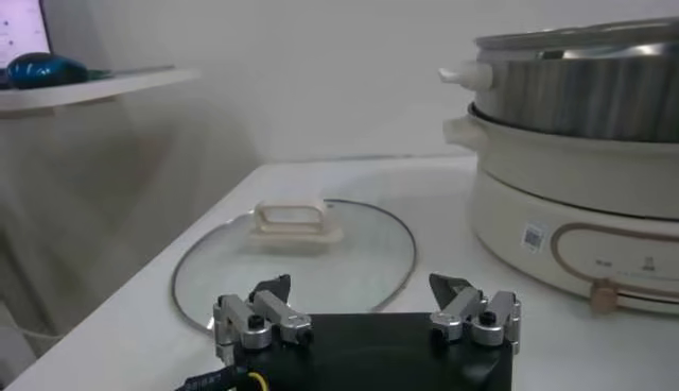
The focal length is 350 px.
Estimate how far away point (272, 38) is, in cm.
66.0
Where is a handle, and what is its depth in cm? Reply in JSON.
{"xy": [463, 131], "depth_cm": 36.5}
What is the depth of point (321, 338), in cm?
15.9
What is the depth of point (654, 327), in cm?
27.8
